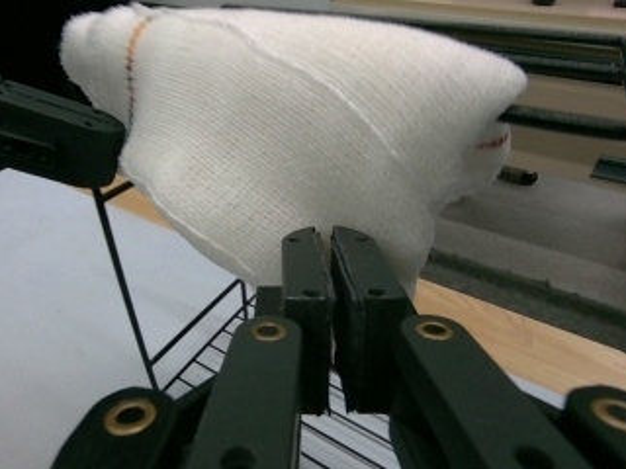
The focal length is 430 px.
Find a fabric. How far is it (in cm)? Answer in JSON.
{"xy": [310, 120], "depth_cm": 11.8}
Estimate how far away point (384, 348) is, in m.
0.074
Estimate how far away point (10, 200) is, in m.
0.561
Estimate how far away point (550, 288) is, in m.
1.320
